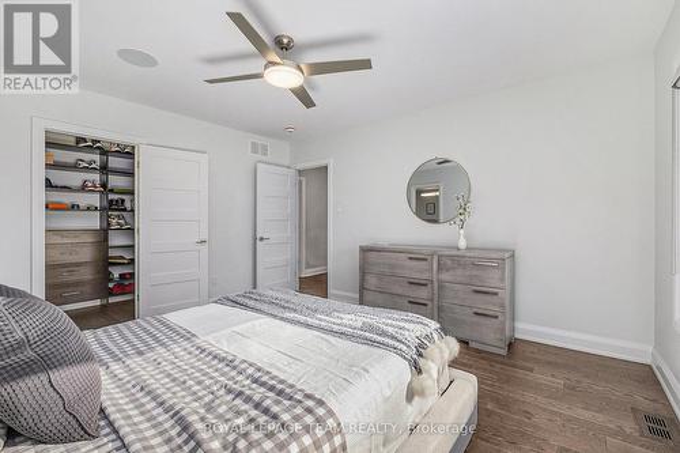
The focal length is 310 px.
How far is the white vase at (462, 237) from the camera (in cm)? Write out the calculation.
Edges: (462, 228), (462, 250)
Actual span ~ 22.6 cm
Span in the image = 250 - 228 = 22 px
Depth = focal length * actual span / span in the image = 310 * 22.6 / 22 = 318.5 cm
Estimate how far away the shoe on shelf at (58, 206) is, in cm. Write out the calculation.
Edges: (45, 206), (68, 206)
Actual span ~ 31.4 cm
Span in the image = 68 - 45 = 23 px
Depth = focal length * actual span / span in the image = 310 * 31.4 / 23 = 423.2 cm
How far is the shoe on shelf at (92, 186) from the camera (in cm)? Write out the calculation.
Edges: (81, 185), (103, 188)
Actual span ~ 33.0 cm
Span in the image = sqrt((103 - 81)**2 + (188 - 185)**2) = 22 px
Depth = focal length * actual span / span in the image = 310 * 33.0 / 22 = 465.0 cm
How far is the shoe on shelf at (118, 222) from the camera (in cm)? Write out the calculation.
Edges: (107, 224), (131, 224)
Actual span ~ 37.0 cm
Span in the image = 131 - 107 = 24 px
Depth = focal length * actual span / span in the image = 310 * 37.0 / 24 = 477.9 cm
